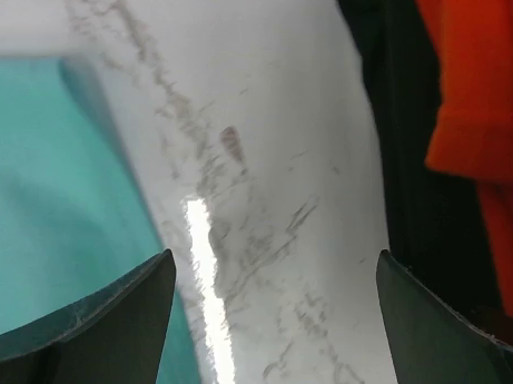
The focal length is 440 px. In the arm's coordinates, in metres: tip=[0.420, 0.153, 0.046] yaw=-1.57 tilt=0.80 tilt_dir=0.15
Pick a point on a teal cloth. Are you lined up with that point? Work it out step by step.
Teal cloth: at (38, 216)
Spot straight below the gripper: (284, 251)
Error right in the picture ~ -0.106 m
Error up in the picture ~ 0.013 m
Picture right, in the arm's axes = (cos(yaw), sin(yaw)) = (cos(-1.57), sin(-1.57)) = (0.001, -1.000)
Picture up, in the arm's axes = (-sin(yaw), cos(yaw)) = (1.000, 0.001)
Move = error right * picture right + error up * picture up = -0.106 * (0.001, -1.000) + 0.013 * (1.000, 0.001) = (0.013, 0.106) m
New position = tip + move = (0.420, 0.153) + (0.013, 0.106) = (0.433, 0.259) m
Length of the move = sqrt(0.013**2 + 0.106**2) = 0.107 m
Lined up (within 0.02 m)? 0.107 >= 0.02, so no
